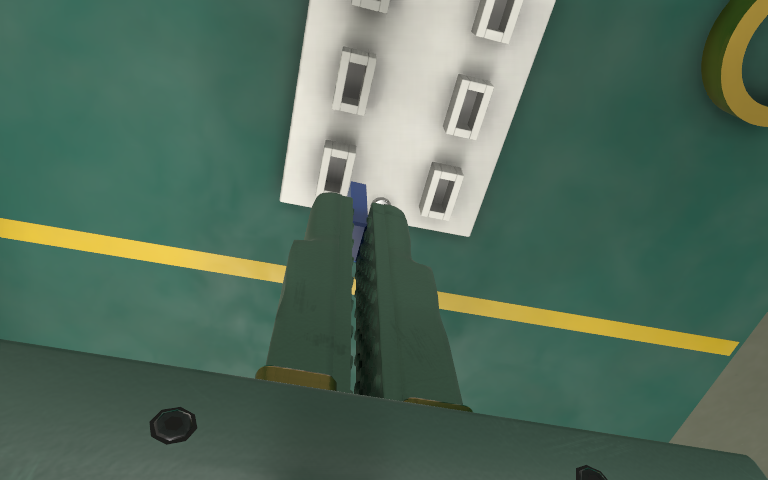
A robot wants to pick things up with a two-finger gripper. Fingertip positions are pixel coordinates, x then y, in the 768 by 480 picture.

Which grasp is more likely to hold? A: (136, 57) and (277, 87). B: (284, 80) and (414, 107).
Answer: B

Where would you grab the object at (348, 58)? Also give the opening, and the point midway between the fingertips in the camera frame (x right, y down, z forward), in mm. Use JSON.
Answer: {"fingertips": [[306, 67], [400, 90]], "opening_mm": 36, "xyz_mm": [-11, -60, 192]}

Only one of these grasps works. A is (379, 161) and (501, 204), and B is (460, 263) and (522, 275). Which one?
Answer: A

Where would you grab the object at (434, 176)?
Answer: [[398, 179], [480, 196]]

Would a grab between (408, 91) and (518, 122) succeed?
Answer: Yes

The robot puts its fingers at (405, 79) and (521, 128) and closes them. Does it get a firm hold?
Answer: Yes

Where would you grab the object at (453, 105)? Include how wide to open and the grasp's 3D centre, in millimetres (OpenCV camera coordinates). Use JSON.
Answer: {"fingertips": [[421, 94], [509, 114]], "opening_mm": 36, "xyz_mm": [31, -52, 199]}

